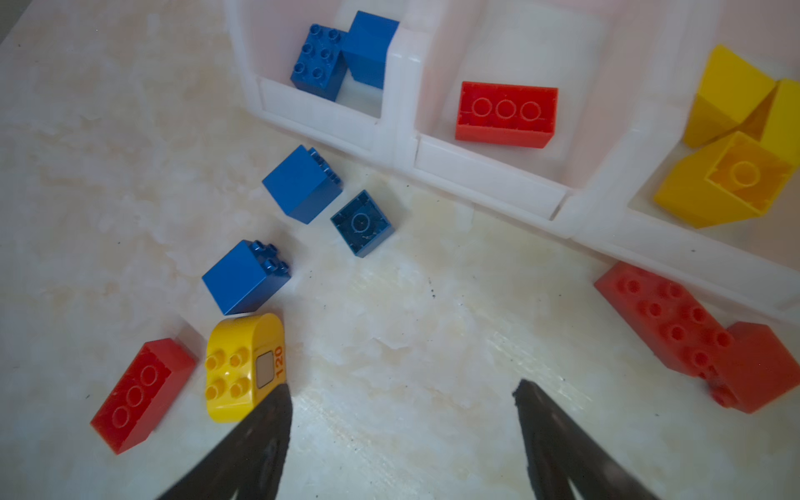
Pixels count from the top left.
If the blue brick at [248, 275] were pushed sideways toward the image's nearest edge, would it go left or right?

left

Wiping the photo from its right edge toward its left edge, which gets reached sooner, the blue brick at [248, 275] or the glossy yellow brick at [723, 186]?

the glossy yellow brick

Which direction, right or left, would the glossy yellow brick at [723, 186] travel in this view if relocated to the gripper's other side?

left

